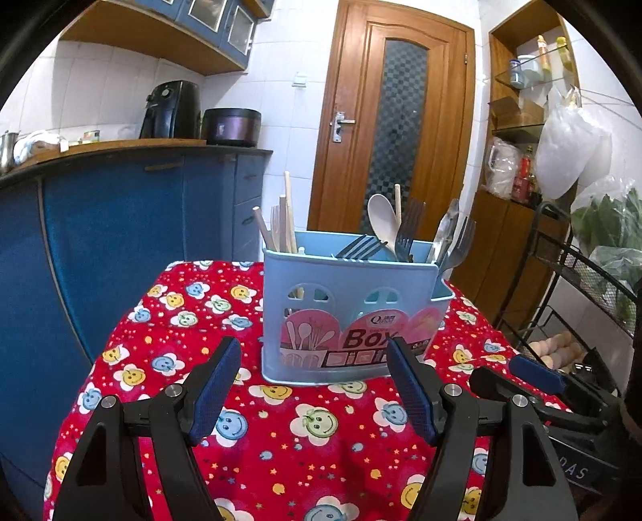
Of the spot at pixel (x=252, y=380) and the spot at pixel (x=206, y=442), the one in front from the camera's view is the spot at pixel (x=206, y=442).
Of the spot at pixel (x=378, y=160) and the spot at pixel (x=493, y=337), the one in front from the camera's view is the spot at pixel (x=493, y=337).
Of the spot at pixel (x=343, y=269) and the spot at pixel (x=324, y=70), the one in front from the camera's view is the spot at pixel (x=343, y=269).
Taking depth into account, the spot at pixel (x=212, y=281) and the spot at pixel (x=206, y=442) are 0.276 metres apart.
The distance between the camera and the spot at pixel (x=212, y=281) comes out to 0.382 metres.
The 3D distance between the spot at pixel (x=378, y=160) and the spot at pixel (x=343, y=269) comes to 1.281 metres.
